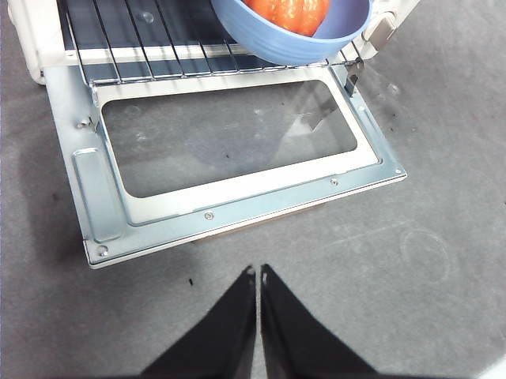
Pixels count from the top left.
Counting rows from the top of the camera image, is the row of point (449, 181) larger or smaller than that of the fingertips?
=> Smaller.
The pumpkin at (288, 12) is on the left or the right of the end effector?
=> Right.
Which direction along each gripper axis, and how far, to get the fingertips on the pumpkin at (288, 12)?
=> Right by 2.1 centimetres, up by 10.1 centimetres and forward by 19.4 centimetres.
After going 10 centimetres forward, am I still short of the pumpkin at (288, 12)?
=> Yes.
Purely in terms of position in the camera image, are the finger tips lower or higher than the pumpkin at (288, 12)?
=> Lower.
